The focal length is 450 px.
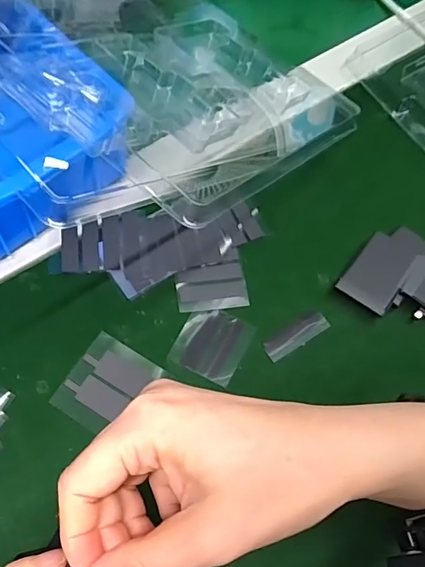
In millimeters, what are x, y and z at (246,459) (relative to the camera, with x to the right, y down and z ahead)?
(12, 61, 149)

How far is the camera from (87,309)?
31.8 cm

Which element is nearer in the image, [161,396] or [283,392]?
[161,396]

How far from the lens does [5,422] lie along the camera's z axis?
273 millimetres

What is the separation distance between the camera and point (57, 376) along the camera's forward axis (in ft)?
0.957

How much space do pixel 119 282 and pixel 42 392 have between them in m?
0.096

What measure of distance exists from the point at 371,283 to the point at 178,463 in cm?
23.2

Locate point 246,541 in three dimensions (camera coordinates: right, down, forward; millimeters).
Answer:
(12, 87, 140)

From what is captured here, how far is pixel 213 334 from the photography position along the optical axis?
31.7cm

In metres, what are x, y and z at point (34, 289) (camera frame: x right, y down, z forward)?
(-0.129, 0.006, 0.323)

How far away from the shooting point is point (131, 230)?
0.351 m

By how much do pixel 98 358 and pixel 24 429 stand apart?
0.219 feet

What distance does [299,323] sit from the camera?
1.085 feet

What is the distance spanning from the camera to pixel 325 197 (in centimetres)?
39.6

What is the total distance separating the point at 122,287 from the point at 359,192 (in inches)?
8.08

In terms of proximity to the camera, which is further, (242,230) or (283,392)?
(242,230)

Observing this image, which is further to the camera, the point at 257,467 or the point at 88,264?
the point at 88,264

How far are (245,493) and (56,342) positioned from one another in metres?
0.202

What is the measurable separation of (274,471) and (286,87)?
1.102 feet

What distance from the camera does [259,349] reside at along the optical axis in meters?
0.318

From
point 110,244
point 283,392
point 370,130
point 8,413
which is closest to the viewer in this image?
point 8,413

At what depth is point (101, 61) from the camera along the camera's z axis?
1.126ft

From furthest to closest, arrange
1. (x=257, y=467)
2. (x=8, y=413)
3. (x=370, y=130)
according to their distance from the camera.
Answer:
(x=370, y=130) > (x=8, y=413) > (x=257, y=467)
